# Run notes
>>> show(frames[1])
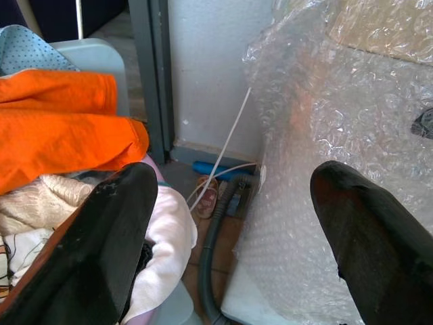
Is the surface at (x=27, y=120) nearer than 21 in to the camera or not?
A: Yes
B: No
A: Yes
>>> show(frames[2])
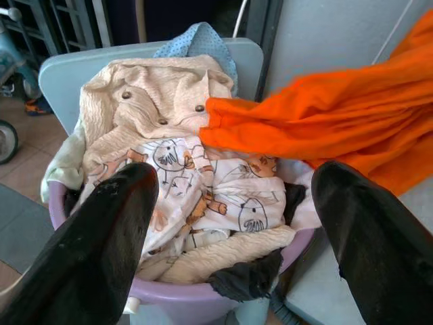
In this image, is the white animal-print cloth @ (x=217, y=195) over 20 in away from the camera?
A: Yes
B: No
B: No
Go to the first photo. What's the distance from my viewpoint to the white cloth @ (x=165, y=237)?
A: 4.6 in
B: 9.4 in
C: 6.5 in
B: 9.4 in
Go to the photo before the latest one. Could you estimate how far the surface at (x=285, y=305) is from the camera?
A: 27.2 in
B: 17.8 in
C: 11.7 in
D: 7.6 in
C: 11.7 in
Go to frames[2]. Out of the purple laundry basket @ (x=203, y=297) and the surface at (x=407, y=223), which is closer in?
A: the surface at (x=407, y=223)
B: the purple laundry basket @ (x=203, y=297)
A: the surface at (x=407, y=223)
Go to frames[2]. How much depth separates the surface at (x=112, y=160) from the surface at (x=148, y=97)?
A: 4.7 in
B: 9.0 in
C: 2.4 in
C: 2.4 in
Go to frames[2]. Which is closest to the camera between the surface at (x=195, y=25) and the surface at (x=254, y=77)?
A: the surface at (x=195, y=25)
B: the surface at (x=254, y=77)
A: the surface at (x=195, y=25)
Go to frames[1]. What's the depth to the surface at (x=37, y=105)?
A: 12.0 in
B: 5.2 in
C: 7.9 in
A: 12.0 in
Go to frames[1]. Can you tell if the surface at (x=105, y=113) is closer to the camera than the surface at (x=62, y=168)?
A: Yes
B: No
B: No
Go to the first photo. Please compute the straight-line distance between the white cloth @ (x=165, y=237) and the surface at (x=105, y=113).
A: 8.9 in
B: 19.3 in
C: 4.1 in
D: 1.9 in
A: 8.9 in
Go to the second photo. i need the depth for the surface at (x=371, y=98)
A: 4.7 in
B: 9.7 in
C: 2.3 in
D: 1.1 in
B: 9.7 in
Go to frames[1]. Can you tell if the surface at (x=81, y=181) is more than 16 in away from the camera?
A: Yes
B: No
B: No
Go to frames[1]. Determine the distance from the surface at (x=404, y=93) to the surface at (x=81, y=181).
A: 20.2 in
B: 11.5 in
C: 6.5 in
B: 11.5 in
